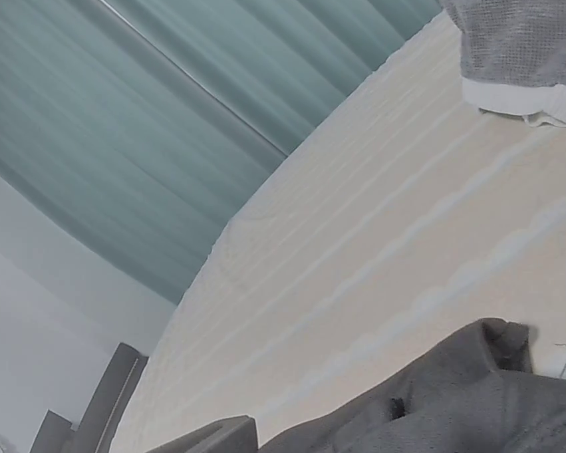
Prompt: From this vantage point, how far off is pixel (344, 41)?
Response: 54.6 inches

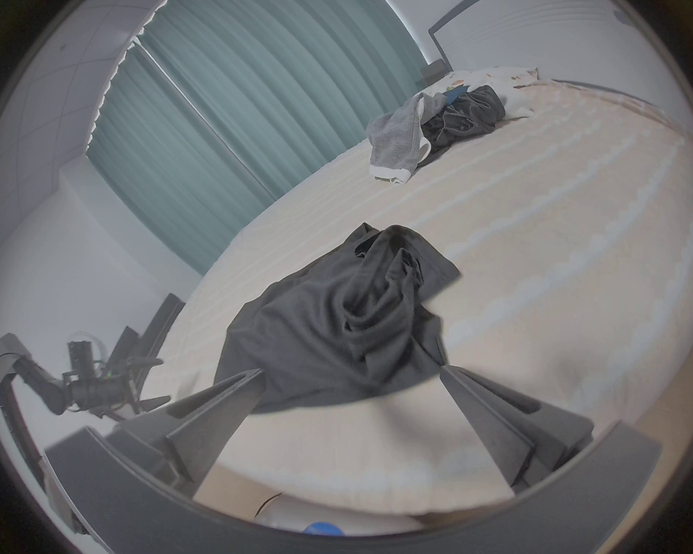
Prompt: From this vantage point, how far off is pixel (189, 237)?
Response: 73.6 inches

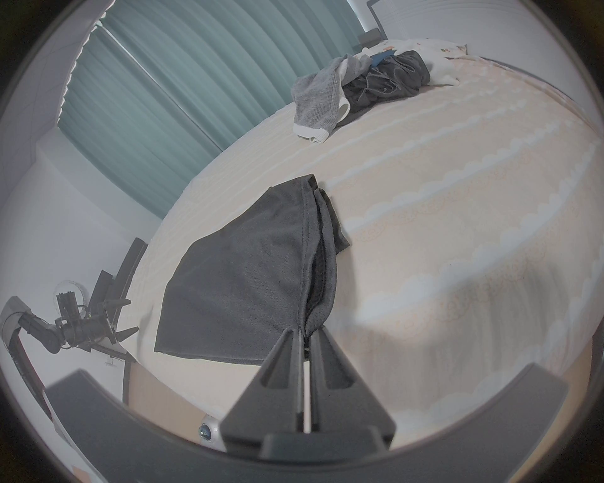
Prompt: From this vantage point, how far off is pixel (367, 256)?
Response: 4.8 inches

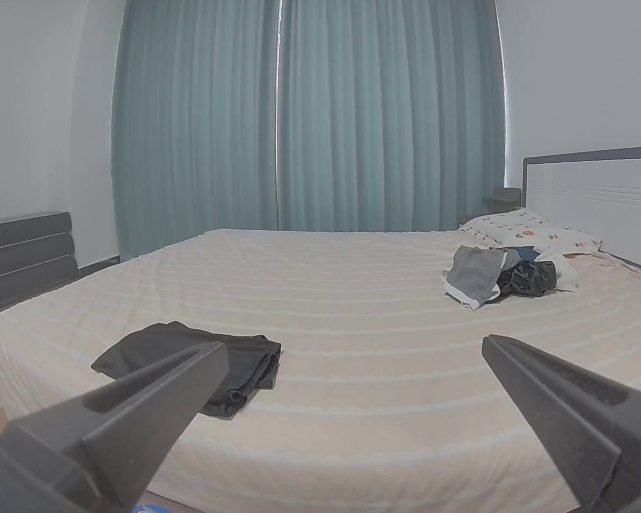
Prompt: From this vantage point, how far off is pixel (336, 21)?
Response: 62.9 inches

